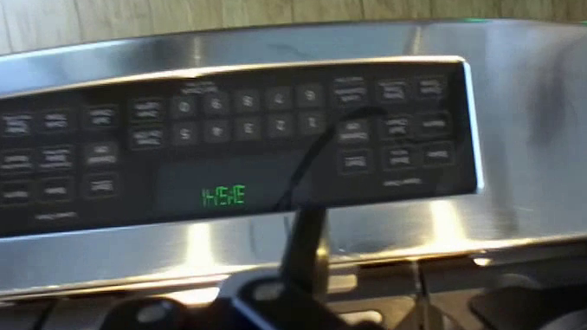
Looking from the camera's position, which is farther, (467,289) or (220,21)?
(220,21)

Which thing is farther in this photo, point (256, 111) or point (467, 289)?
point (256, 111)

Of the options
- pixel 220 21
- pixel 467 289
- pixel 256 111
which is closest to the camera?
pixel 467 289

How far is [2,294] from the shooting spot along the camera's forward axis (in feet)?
1.26

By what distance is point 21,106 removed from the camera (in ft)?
1.33

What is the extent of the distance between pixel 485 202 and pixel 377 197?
0.212 feet

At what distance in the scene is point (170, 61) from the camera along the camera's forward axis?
40.2 cm

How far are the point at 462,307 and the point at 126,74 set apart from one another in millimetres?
245

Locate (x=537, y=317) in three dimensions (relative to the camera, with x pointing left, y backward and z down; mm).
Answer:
(-146, -366, 92)

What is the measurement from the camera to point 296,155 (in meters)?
0.39

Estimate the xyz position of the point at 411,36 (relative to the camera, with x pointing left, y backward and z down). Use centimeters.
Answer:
(-7.4, -39.0, -8.0)

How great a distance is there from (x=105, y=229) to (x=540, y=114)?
0.27m

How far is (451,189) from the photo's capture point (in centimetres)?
37.1

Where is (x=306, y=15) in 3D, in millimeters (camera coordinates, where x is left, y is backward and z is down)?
(-29, -1268, -298)

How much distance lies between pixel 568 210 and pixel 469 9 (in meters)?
0.97

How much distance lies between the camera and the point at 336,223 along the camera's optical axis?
0.37 meters

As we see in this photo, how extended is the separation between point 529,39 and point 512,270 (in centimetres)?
14.4

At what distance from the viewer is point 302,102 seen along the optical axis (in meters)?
0.39

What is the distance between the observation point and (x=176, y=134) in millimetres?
395

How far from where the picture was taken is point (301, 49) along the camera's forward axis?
1.296ft

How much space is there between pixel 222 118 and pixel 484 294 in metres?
0.19

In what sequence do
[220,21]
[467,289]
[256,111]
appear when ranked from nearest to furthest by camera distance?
[467,289], [256,111], [220,21]

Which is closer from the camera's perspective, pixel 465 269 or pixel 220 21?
pixel 465 269
